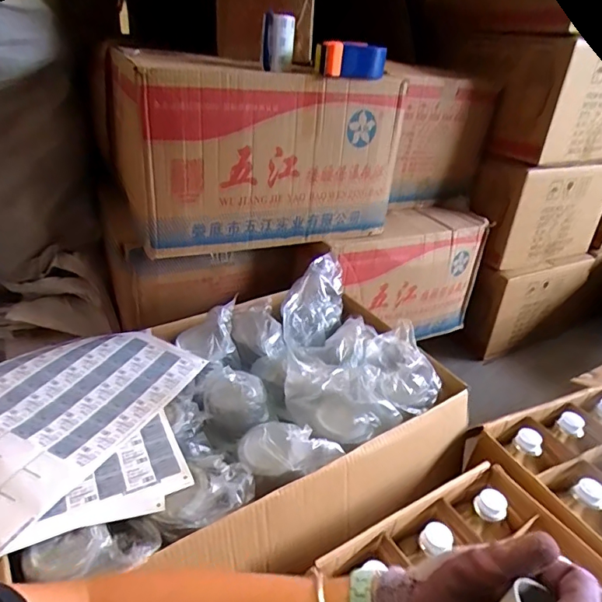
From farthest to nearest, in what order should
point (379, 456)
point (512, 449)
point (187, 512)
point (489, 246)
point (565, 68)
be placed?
point (489, 246) > point (565, 68) > point (512, 449) > point (379, 456) > point (187, 512)

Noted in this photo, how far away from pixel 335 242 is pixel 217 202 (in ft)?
1.00

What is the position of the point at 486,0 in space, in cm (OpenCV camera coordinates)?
(48.6, -78.7, 124.0)

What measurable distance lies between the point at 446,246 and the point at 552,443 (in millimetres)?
586

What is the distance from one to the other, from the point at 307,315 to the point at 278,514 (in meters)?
0.39

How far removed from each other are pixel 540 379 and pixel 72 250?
1.54 m

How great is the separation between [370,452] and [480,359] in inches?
39.64

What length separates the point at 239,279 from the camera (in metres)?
1.17

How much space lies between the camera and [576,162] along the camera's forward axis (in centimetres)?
141.4

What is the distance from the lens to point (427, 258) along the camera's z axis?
4.134 ft

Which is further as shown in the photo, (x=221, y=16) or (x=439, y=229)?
(x=439, y=229)

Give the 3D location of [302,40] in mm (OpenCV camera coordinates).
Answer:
(2, -554, 1008)

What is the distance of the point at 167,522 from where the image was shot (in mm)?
607

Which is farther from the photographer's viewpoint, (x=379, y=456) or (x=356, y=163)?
(x=356, y=163)

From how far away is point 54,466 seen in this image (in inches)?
25.61

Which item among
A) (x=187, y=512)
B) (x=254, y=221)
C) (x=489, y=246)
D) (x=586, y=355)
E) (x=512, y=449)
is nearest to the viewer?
(x=187, y=512)

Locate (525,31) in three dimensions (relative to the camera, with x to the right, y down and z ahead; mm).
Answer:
(587, -705, 1240)

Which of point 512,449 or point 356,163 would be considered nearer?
point 512,449

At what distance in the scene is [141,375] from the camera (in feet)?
2.67

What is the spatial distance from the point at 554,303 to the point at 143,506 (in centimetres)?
154.4

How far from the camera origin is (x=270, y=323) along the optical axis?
947 millimetres

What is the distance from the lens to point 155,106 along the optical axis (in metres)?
0.81

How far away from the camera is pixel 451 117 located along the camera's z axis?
1274mm
